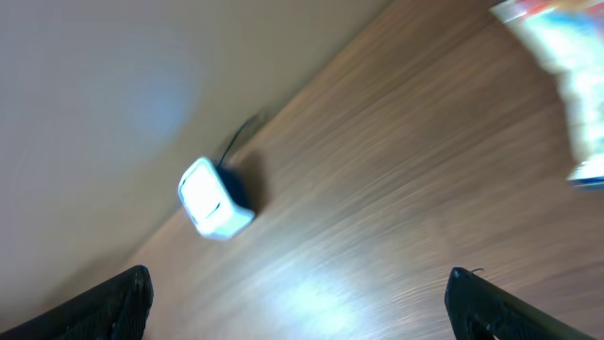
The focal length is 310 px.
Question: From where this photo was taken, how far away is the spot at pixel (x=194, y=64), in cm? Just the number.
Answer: 42.9

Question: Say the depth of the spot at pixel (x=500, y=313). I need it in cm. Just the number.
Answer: 7.0

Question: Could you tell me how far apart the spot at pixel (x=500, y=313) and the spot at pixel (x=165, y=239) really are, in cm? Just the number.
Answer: 75.1

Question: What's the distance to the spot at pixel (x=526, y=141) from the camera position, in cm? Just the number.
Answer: 30.8

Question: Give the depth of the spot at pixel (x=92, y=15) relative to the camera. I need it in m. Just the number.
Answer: 0.336

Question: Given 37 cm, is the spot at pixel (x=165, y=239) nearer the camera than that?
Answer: no

